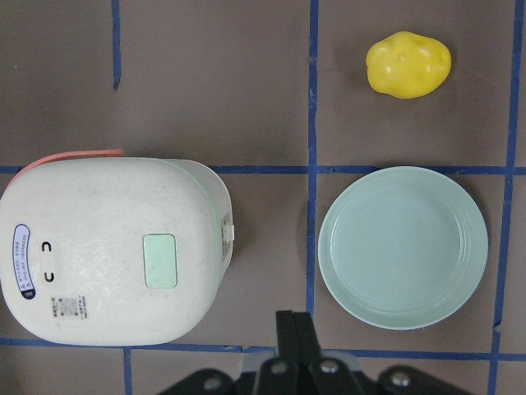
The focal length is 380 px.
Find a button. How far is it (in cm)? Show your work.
Pixel: (158, 246)
Opposite edges: (158, 233), (161, 288)
Size in the image = √((161 - 158)² + (288 - 233)²) = 55 px
Actual size ≈ 4.5 cm
Distance from the camera = focal length · actual size / size in the image = 380 · 4.5 / 55 = 31.1 cm
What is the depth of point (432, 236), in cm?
46.6
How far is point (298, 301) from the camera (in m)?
0.49
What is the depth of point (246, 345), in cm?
50.6
